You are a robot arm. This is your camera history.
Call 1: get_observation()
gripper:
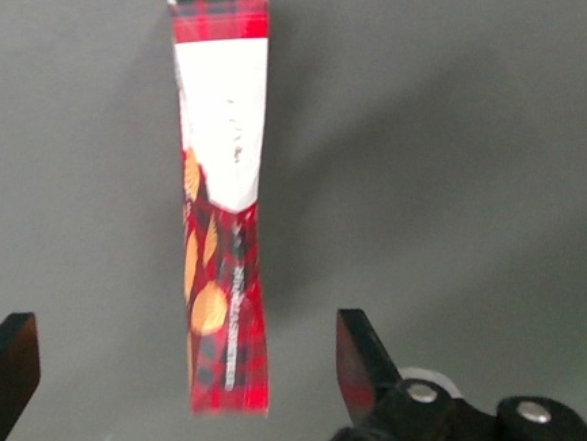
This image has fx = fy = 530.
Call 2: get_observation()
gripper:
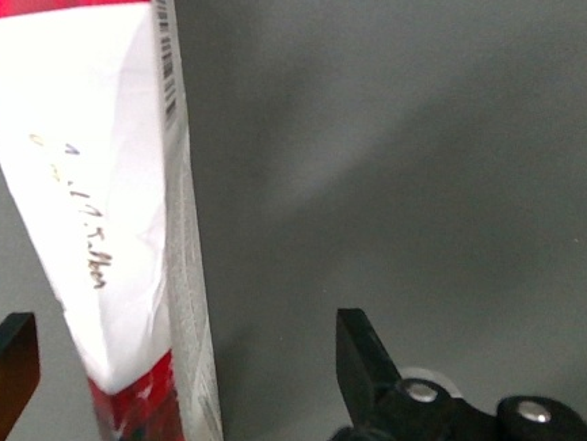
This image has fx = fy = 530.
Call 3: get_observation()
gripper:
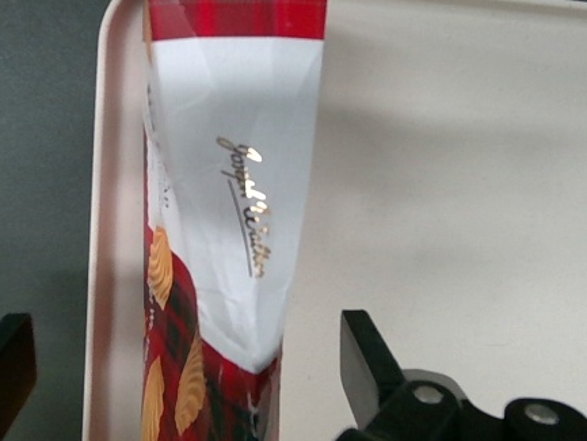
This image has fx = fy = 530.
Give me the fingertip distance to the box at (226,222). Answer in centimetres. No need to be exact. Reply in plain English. Close to 6cm.
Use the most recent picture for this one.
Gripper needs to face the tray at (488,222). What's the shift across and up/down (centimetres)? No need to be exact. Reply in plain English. 14cm right and 0cm up in the gripper frame.
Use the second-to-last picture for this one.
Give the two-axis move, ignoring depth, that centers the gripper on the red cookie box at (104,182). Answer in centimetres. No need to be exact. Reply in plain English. Move 1cm left and 6cm up.
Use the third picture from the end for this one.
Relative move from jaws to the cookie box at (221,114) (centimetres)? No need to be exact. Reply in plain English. Looks like 1cm right, 6cm up and 7cm forward.
